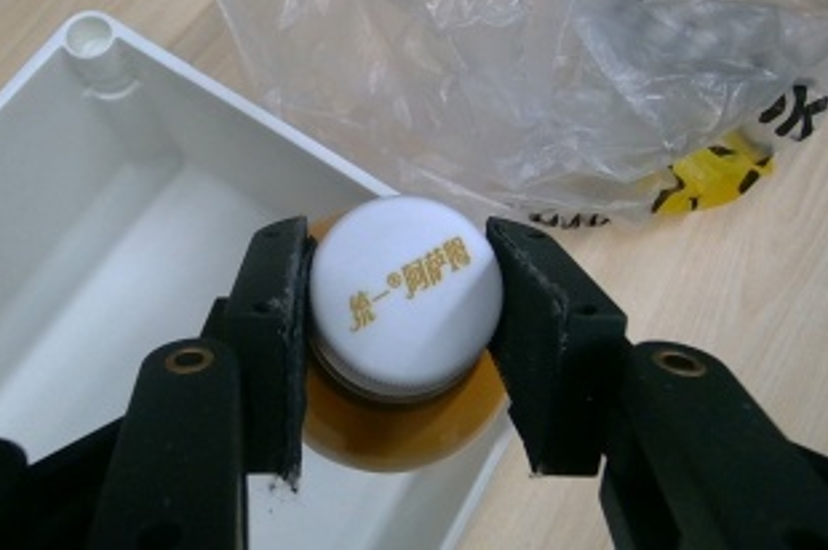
[request] Point to an orange bottle.
[reply] (404, 297)
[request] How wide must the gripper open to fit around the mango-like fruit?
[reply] Can't see any mango-like fruit
